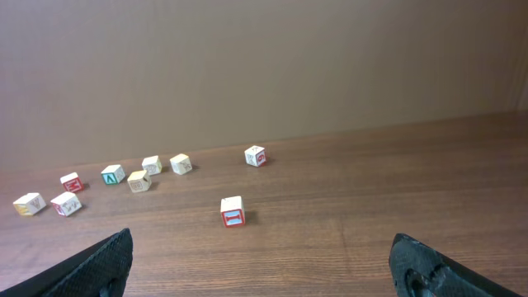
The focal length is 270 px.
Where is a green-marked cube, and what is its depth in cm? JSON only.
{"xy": [112, 173], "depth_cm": 55.1}
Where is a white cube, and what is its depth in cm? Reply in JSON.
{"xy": [30, 203], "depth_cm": 49.4}
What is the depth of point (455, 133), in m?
0.539
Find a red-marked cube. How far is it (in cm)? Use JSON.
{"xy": [232, 206], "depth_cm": 38.3}
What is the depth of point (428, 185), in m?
0.404
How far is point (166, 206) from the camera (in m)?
0.456
